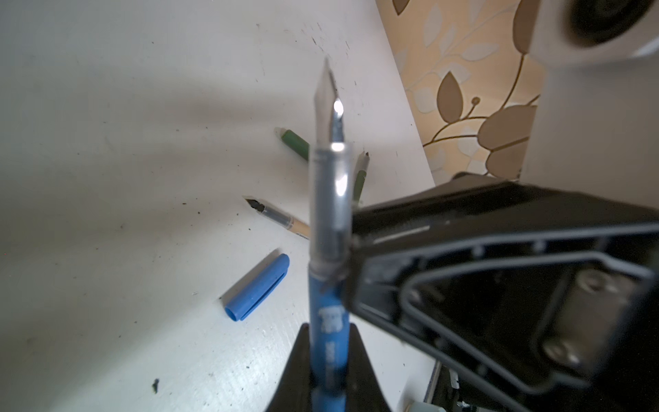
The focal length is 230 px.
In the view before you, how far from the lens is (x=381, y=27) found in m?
0.542

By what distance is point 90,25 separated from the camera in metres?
0.139

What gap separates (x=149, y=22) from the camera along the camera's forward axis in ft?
0.539

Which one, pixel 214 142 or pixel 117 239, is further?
pixel 214 142

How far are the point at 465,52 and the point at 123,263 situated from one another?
2.264 ft

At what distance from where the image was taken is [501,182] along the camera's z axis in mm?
87

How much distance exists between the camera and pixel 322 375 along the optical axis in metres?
0.067

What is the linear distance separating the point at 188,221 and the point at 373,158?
0.280 meters

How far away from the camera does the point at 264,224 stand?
7.71 inches

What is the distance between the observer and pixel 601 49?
0.073 metres

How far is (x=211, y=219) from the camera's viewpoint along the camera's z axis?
6.50 inches

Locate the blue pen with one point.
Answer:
(328, 303)

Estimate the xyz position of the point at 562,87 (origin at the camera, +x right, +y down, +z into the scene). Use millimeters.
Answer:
(87, -41, 85)

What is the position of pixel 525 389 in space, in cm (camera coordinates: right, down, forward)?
(5.5, 4.8, 6.4)

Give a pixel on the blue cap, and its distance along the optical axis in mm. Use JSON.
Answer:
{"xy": [258, 286], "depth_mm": 170}

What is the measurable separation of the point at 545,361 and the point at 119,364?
0.179m

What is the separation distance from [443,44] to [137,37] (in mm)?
619

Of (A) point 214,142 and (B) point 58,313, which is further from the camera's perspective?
(A) point 214,142

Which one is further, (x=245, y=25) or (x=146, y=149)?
(x=245, y=25)
